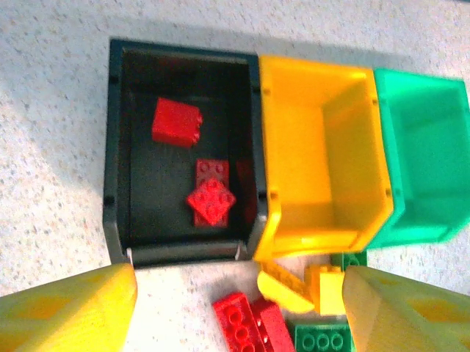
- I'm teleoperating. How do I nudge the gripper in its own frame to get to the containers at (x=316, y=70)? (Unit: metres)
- 0.070 metres right, 0.040 metres up, 0.212 metres forward
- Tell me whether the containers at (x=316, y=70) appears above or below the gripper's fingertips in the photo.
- above
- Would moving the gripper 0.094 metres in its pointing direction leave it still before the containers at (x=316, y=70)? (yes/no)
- yes
